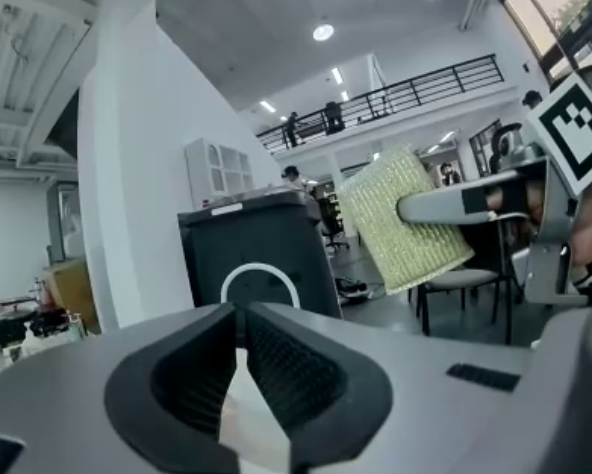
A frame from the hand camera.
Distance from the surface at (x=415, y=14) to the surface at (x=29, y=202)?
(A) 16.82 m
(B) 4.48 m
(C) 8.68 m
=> (C) 8.68 m
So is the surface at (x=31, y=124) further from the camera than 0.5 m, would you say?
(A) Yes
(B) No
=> (A) Yes
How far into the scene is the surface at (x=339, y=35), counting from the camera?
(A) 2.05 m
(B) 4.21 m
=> (B) 4.21 m
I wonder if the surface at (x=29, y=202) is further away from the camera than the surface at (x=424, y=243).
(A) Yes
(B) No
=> (A) Yes
